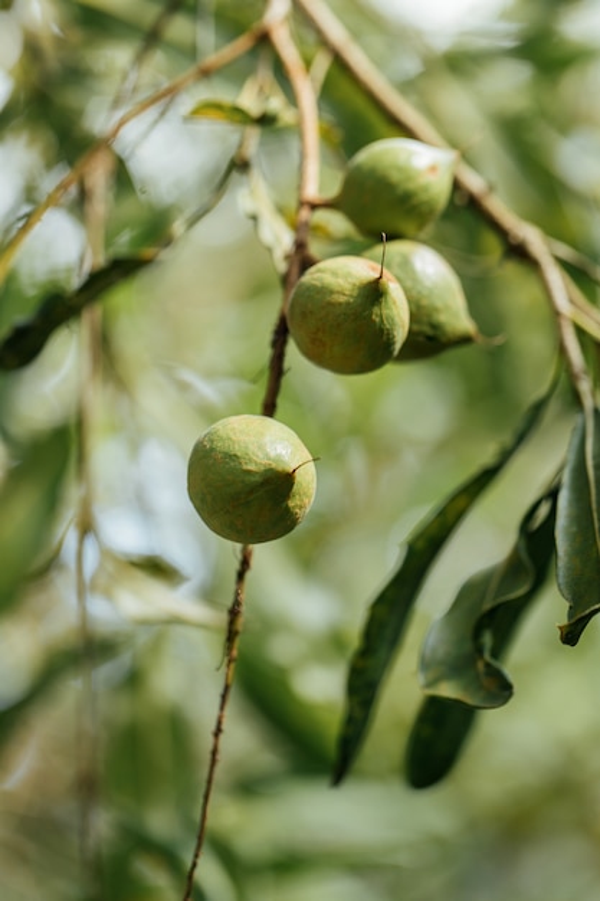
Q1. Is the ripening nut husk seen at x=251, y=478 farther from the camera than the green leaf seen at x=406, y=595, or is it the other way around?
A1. The green leaf

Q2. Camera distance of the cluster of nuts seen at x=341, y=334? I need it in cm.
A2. 36.9 centimeters

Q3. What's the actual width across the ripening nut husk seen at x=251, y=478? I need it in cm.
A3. 2.8 centimeters

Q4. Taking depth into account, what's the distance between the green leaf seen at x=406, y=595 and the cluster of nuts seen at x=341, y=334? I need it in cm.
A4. 8.4 centimeters

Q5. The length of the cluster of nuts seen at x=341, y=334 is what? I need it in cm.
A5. 10.0 centimeters

